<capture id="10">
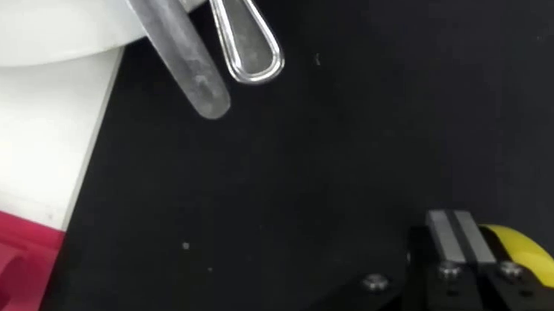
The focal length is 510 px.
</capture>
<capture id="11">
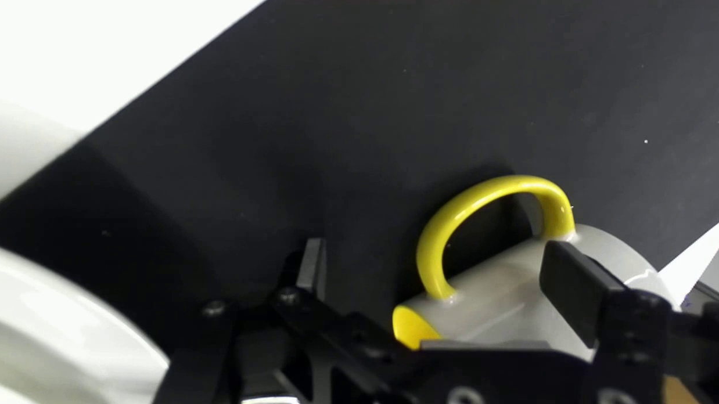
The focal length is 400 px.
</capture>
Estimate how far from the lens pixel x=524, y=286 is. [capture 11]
Measured from the camera, pixel x=524, y=286 is 16.9cm away.
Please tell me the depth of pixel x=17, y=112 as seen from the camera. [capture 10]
From where the picture was taken, pixel x=17, y=112 is about 21.3cm away.
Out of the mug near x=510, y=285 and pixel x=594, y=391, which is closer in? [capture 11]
Between pixel x=594, y=391 and the mug near x=510, y=285, the nearer to the camera turns out to be pixel x=594, y=391.
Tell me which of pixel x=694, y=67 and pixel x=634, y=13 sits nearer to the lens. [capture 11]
Between pixel x=694, y=67 and pixel x=634, y=13, the one closer to the camera is pixel x=634, y=13.
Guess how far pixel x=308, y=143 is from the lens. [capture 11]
Along the camera's viewing axis, pixel x=308, y=143 is 13.0cm out.
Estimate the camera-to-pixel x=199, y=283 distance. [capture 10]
From the lens, pixel x=199, y=283 is about 21.2cm away.
